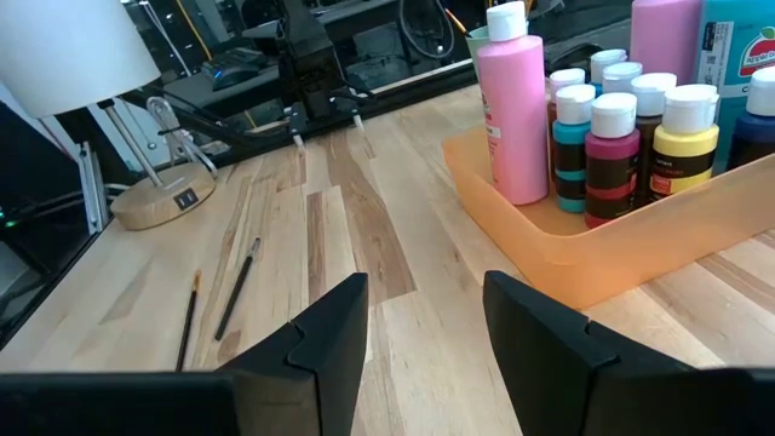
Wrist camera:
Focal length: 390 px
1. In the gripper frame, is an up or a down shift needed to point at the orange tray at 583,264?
Down.
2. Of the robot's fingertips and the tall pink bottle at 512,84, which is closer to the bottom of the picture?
The robot's fingertips.
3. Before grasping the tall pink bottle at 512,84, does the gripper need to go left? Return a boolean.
False
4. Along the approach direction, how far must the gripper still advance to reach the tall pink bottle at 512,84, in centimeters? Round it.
22 cm.
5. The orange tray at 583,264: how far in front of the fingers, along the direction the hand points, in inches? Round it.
4 in.
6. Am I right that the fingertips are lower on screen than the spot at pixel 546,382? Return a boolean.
False.
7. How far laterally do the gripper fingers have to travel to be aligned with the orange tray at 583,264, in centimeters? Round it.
10 cm right.
